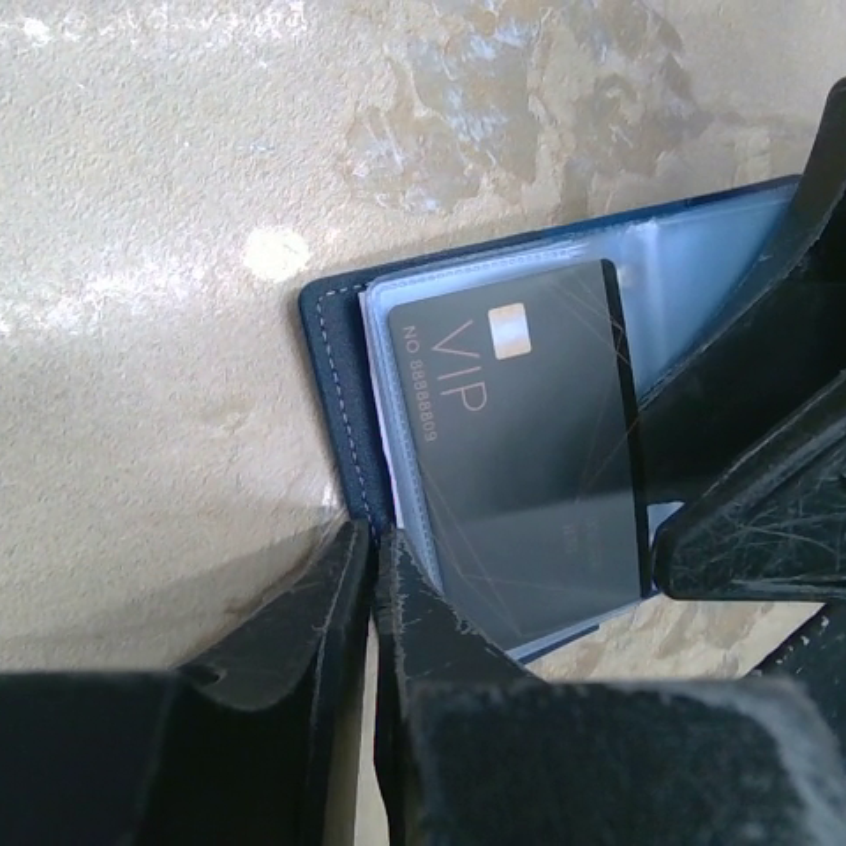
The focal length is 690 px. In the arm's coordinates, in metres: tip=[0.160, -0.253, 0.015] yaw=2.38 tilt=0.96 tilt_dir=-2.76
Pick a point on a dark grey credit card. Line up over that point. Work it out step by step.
Dark grey credit card: at (515, 369)
Spot straight below the gripper: (364, 539)
Offset right in the picture ≈ 0.029 m
Offset up in the picture ≈ 0.037 m
Picture right, in the arm's axes = (cos(yaw), sin(yaw)) = (cos(2.38), sin(2.38)) = (-0.724, 0.690)
Picture up, in the arm's axes = (-sin(yaw), cos(yaw)) = (-0.690, -0.724)
Move = offset right × picture right + offset up × picture up = 0.029 × (-0.724, 0.690) + 0.037 × (-0.690, -0.724) = (-0.047, -0.007) m
Goal = tip + move = (0.160, -0.253) + (-0.047, -0.007) = (0.113, -0.260) m
Length of the move = √((-0.047)² + (-0.007)²) = 0.048 m
Lined up to begin with (within 0.02 m)? 0.048 ≥ 0.02, so no
